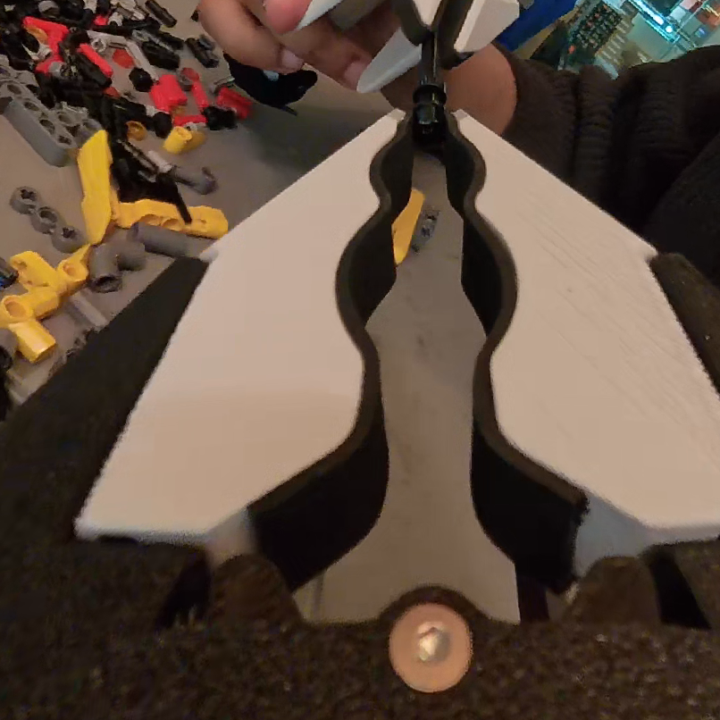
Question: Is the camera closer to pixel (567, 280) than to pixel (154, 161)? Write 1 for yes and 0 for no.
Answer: 1

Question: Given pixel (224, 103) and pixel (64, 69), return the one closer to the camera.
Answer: pixel (64, 69)

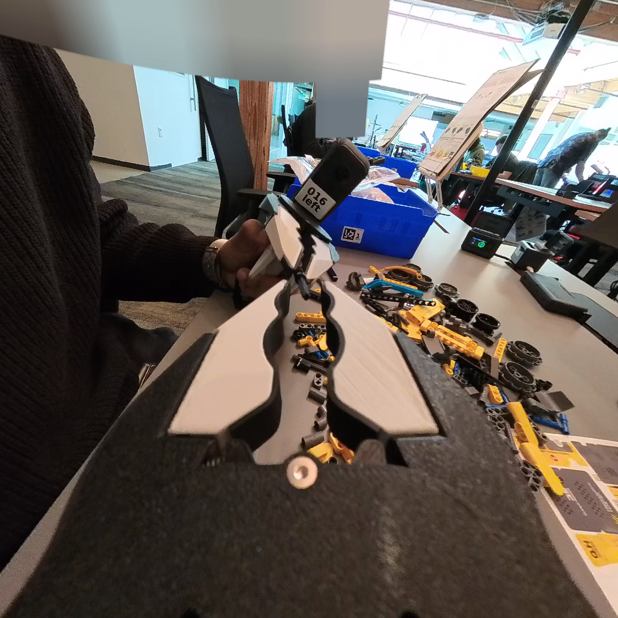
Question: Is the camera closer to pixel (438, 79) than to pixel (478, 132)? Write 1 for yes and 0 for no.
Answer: 0

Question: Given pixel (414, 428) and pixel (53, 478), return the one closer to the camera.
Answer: pixel (414, 428)

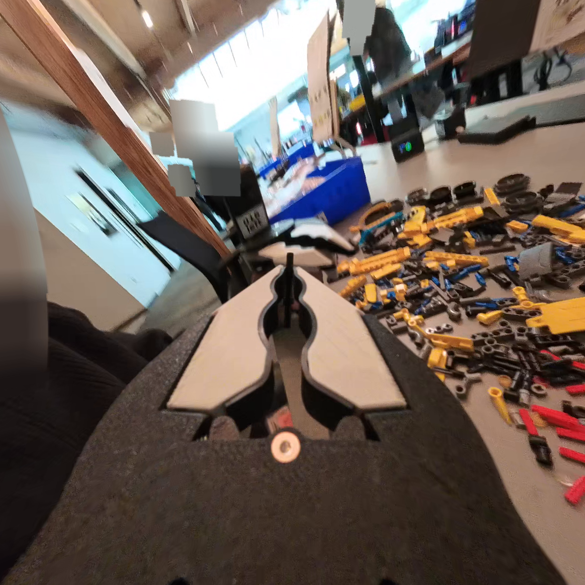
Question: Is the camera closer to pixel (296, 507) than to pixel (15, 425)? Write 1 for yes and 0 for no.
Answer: 1

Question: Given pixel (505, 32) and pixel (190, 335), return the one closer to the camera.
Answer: pixel (190, 335)

